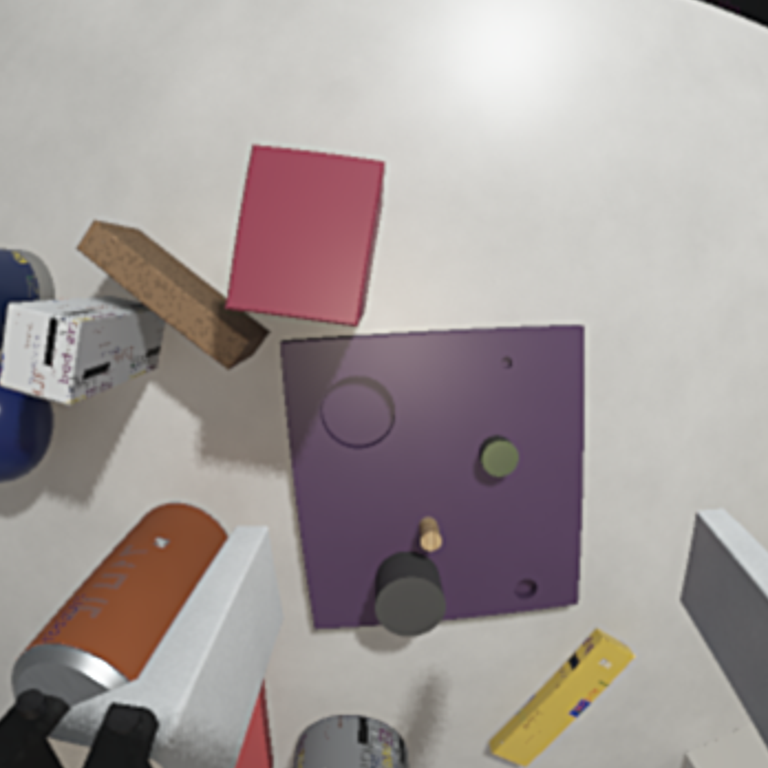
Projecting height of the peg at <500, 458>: 1.0 cm
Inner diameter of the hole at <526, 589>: 1.2 cm
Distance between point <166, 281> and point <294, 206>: 7.7 cm
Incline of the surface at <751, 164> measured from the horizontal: 0 deg
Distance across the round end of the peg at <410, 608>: 3.1 cm
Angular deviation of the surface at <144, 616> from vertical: 0 deg
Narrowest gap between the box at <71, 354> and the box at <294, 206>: 5.3 cm
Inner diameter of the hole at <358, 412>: 3.3 cm
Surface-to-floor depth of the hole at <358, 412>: 0.7 cm
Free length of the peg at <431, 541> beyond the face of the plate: 1.7 cm
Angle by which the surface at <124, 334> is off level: 90 deg
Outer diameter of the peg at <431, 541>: 0.9 cm
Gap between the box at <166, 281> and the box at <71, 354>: 0.7 cm
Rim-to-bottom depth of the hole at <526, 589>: 0.7 cm
